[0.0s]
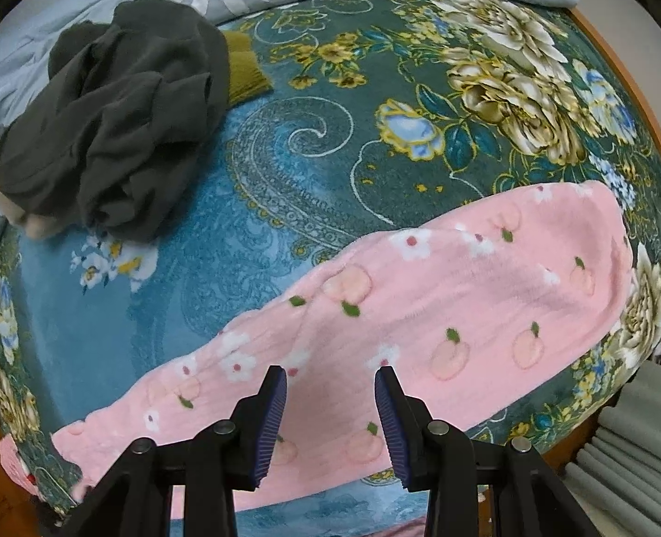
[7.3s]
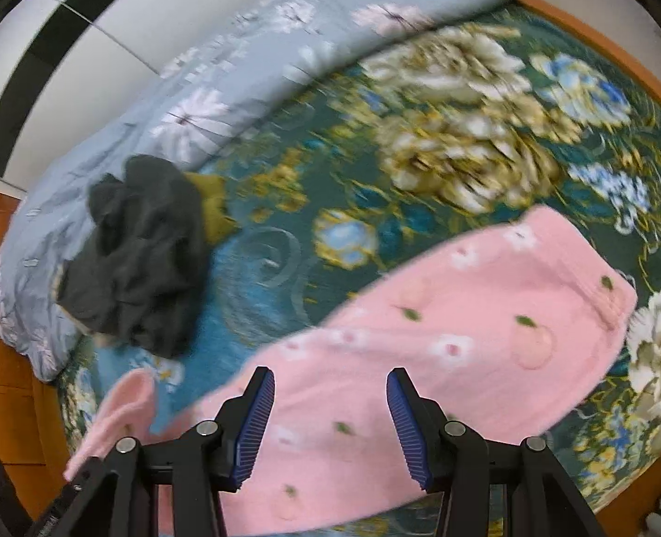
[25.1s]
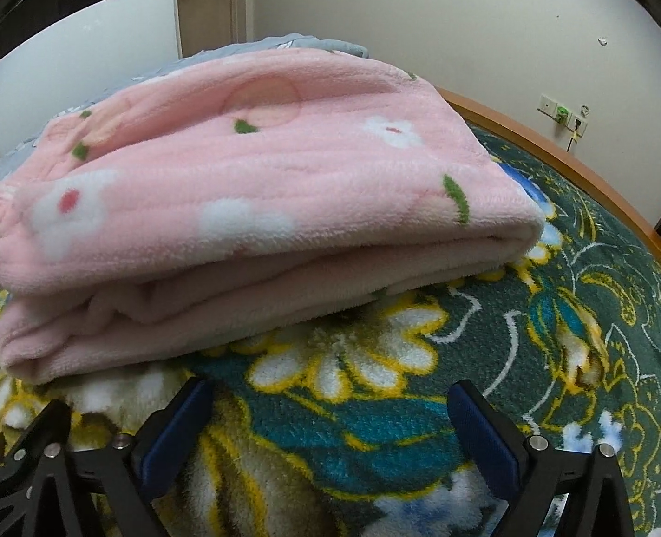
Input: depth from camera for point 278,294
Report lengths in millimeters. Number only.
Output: 92
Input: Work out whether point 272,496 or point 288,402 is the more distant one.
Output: point 288,402
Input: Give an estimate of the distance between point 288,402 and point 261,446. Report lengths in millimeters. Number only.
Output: 18
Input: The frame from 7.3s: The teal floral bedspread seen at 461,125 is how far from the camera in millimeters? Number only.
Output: 333
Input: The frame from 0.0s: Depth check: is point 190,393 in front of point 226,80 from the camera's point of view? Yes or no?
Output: yes
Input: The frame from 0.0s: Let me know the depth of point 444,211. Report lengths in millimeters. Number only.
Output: 293
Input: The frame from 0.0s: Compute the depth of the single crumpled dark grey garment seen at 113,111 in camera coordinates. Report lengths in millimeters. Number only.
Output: 195
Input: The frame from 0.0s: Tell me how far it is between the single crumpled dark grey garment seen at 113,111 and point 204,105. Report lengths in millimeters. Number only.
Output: 100
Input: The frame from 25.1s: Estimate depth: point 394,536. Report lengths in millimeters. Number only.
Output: 56
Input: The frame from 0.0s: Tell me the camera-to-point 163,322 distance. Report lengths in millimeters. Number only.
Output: 296
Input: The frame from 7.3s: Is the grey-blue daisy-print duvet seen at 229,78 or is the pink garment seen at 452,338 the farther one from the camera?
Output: grey-blue daisy-print duvet
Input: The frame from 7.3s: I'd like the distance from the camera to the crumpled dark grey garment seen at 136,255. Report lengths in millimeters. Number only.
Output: 350
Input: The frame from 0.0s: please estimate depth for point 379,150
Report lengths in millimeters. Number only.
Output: 301
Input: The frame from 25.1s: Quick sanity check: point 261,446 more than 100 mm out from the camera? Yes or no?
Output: no
